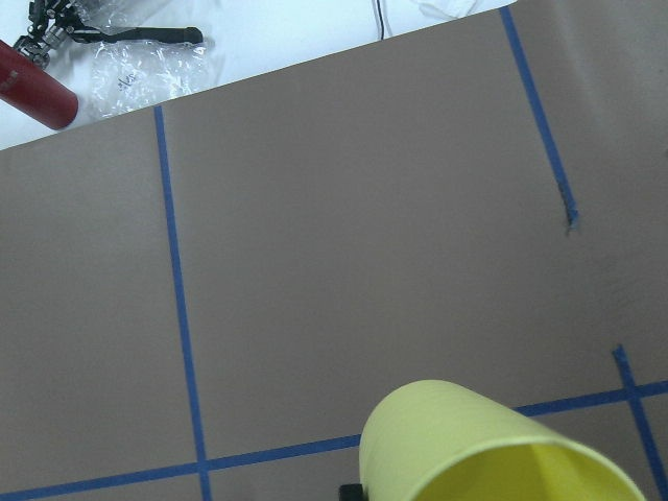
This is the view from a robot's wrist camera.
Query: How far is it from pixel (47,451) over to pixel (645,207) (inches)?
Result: 25.3 in.
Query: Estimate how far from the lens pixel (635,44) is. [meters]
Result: 0.472 m.
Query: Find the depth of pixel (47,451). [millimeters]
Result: 510 mm.
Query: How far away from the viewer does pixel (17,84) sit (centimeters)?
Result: 64.1 cm.
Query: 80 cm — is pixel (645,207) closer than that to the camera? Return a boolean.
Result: True
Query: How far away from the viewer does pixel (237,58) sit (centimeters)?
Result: 66.2 cm.
